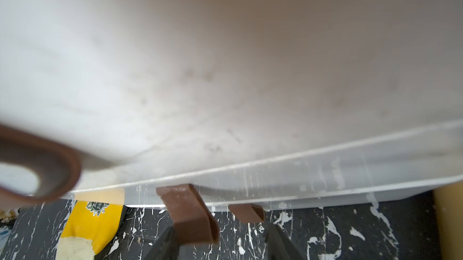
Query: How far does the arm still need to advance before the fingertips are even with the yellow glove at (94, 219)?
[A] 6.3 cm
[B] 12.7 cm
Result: B
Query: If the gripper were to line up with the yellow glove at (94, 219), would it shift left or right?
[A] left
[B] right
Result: A
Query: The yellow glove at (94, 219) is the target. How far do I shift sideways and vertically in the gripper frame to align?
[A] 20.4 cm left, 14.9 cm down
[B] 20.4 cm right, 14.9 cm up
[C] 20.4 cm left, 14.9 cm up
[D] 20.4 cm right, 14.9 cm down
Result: A
